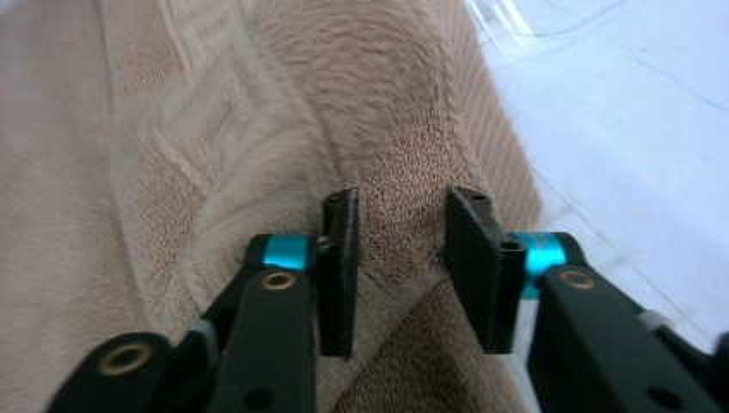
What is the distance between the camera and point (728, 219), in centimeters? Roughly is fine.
10

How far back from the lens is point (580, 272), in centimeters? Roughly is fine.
7

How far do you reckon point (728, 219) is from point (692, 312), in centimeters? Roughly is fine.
3

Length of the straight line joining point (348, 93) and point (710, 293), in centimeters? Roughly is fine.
11

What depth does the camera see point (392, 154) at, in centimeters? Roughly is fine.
11

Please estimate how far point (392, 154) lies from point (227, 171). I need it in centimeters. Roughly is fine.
5

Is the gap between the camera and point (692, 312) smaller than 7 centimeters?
no

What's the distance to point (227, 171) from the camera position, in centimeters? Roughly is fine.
12

